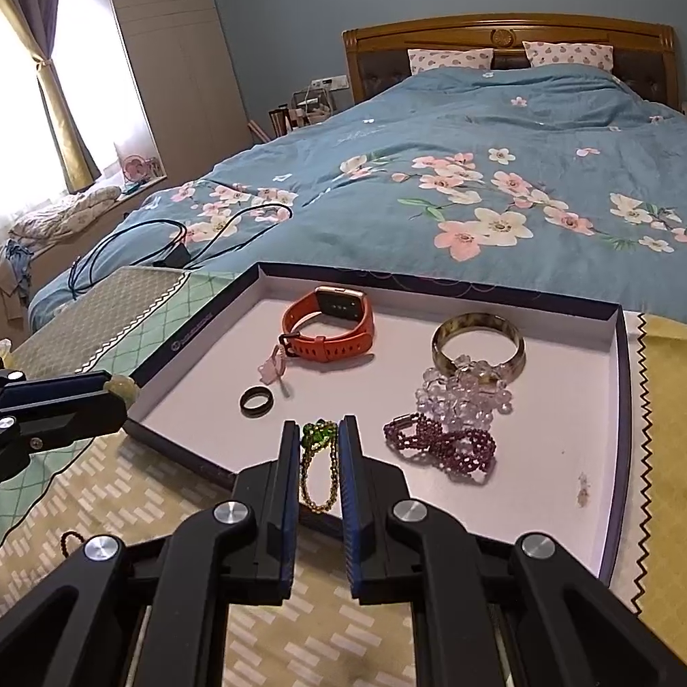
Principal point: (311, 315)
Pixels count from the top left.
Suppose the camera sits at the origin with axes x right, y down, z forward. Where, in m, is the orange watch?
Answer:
(0.008, -0.023, 0.319)
